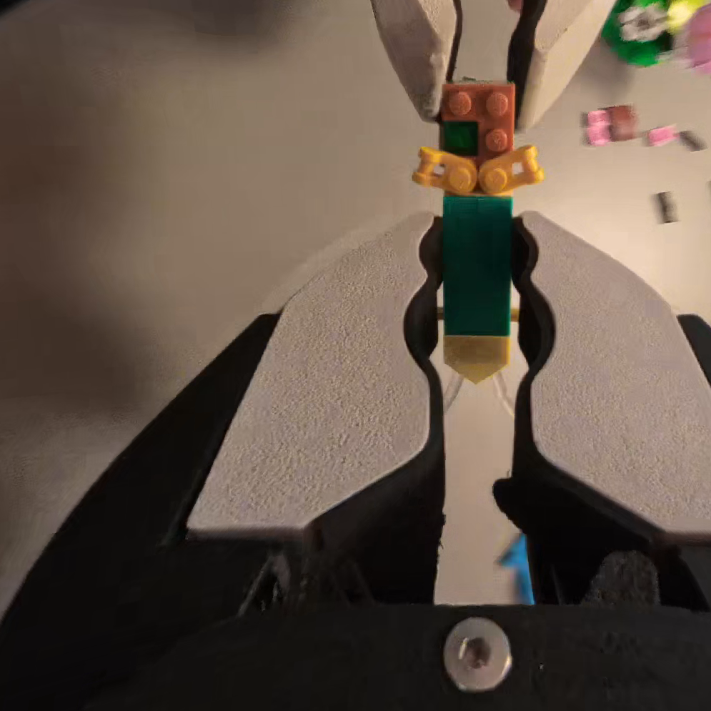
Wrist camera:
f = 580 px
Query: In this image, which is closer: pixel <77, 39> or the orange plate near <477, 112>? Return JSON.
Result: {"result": "orange plate near <477, 112>"}
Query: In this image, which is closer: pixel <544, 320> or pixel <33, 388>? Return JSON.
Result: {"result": "pixel <544, 320>"}
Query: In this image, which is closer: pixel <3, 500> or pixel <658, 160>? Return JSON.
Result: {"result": "pixel <3, 500>"}
